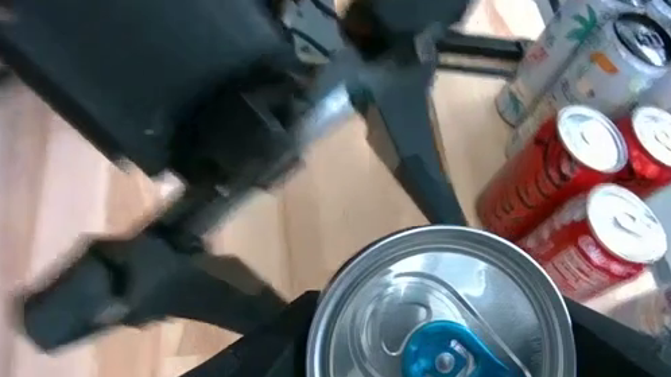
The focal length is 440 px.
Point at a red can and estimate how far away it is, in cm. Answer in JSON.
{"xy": [660, 143], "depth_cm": 32.2}
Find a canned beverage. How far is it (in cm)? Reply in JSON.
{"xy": [558, 32], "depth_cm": 36.6}
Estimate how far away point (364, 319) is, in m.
0.09
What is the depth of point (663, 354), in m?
0.07
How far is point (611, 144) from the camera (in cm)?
30.5
